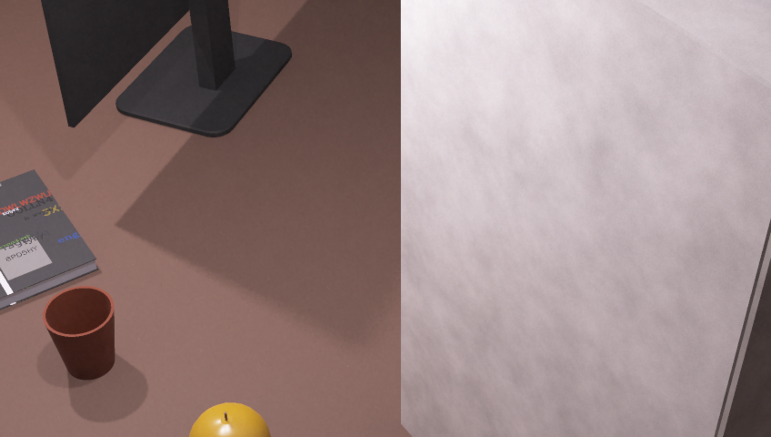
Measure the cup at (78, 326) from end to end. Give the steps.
Real span ~ 9.4 cm
Endpoints: (78, 287), (78, 378)
Apparent span = 378 - 287 = 91 px
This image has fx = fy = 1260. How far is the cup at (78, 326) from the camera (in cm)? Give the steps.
Distance from the camera = focal length * real span / apparent span = 1260 * 9.4 / 91 = 130.2 cm
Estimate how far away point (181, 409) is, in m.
1.282
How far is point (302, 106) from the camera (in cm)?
166.4
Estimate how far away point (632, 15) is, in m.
0.727
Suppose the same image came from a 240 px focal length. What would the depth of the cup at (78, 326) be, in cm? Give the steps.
Distance from the camera = focal length * real span / apparent span = 240 * 9.4 / 91 = 24.8 cm
